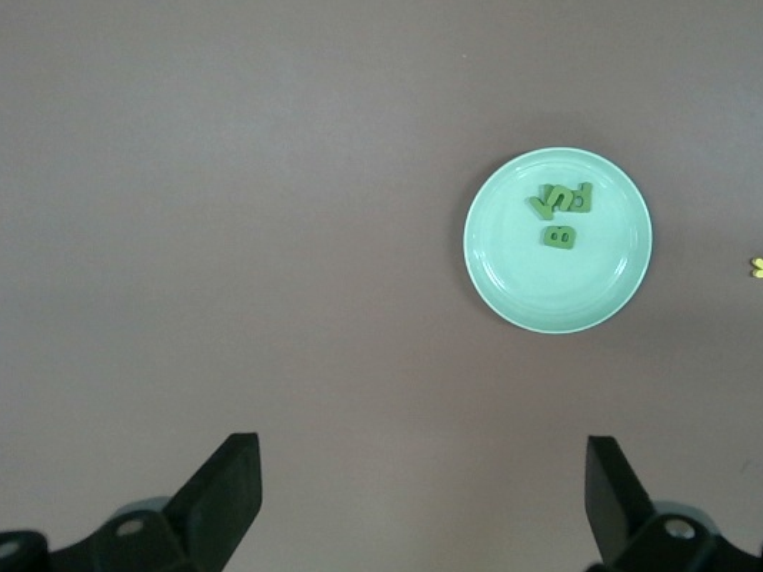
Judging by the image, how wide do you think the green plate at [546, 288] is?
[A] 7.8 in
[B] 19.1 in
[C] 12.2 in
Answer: [A] 7.8 in
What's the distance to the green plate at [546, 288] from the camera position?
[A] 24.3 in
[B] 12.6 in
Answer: [A] 24.3 in
